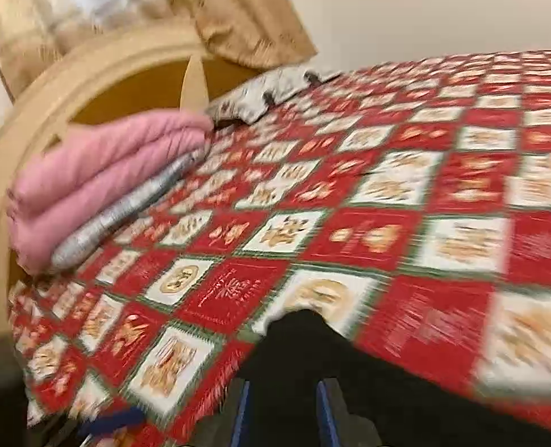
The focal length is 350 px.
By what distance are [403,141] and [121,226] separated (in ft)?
1.930

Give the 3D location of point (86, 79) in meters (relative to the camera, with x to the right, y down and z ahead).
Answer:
(-0.635, -0.530, 1.007)

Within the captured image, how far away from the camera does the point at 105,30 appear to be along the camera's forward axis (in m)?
1.084

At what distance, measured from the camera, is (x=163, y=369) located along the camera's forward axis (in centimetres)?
27.5

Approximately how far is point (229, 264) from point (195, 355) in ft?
0.406

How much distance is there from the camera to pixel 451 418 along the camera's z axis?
5.53 inches

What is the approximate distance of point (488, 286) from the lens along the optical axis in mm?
216

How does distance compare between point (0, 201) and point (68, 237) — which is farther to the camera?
point (0, 201)

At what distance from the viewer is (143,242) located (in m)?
0.573

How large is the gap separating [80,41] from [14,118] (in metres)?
0.377

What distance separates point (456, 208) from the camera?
0.312 meters

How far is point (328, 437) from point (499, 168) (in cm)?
38.1

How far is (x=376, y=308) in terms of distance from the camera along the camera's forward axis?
0.242 metres

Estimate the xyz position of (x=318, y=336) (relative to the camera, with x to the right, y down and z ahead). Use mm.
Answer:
(30, 76, 226)

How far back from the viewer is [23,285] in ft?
2.556

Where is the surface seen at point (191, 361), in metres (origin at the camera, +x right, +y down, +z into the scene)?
(-0.071, 0.113, 0.269)

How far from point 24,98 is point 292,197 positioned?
99.3cm

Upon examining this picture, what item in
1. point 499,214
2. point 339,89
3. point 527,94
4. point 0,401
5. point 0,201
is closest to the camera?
point 0,401

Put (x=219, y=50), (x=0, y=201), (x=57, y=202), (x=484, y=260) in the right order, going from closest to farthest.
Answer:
(x=484, y=260), (x=57, y=202), (x=0, y=201), (x=219, y=50)

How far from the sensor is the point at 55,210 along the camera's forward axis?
639 millimetres

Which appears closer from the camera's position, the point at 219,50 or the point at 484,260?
the point at 484,260

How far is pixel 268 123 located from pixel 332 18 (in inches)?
52.50

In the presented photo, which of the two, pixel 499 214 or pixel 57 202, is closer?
pixel 499 214
